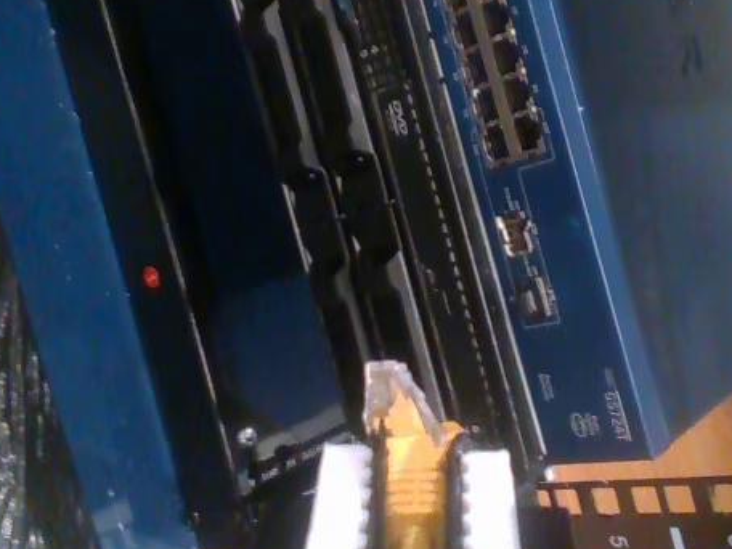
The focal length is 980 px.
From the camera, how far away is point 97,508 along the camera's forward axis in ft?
1.59

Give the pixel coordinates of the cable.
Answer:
(418, 511)

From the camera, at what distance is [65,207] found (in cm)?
49.2

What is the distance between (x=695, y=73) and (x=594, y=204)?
12.0 centimetres

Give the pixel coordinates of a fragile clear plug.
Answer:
[389,394]

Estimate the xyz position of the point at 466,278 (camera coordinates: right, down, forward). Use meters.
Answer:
(0.038, 0.002, 0.364)

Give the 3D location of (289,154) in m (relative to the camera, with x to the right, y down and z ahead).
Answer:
(-0.031, -0.049, 0.404)

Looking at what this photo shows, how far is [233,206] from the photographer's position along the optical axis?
1.503ft

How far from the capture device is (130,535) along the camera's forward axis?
493 millimetres

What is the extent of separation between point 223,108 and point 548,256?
0.566ft

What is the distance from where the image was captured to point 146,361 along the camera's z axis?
1.673ft

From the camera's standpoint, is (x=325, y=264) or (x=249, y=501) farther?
(x=249, y=501)

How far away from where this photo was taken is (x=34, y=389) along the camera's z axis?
16.72 inches

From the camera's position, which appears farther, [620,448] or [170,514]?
[170,514]

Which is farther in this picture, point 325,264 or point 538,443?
point 325,264

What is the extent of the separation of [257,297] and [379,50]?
0.15 m

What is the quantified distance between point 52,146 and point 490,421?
0.26 meters

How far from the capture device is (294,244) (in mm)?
433

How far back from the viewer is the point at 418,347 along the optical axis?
1.246 ft
